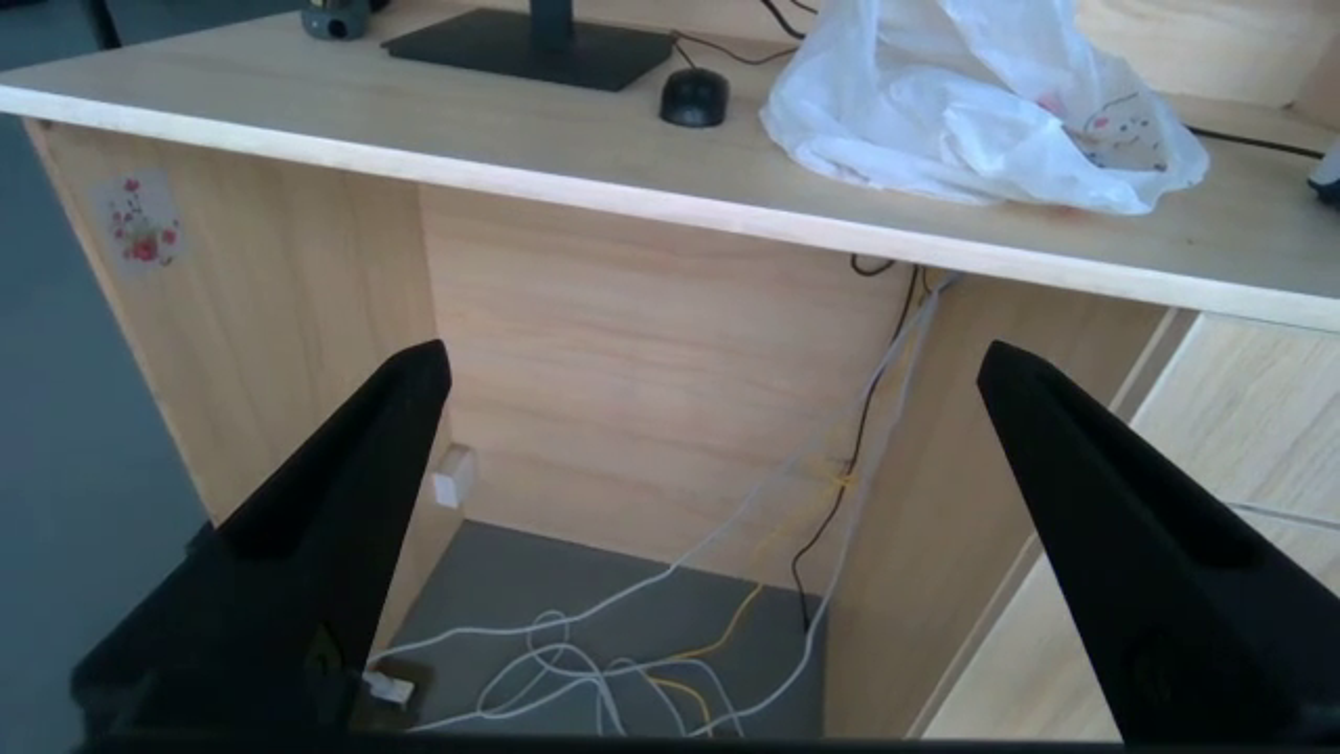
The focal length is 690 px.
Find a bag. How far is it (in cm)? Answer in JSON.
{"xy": [985, 105], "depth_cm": 36.4}
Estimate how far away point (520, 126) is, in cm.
47.8
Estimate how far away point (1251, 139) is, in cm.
56.2
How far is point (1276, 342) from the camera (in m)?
0.380
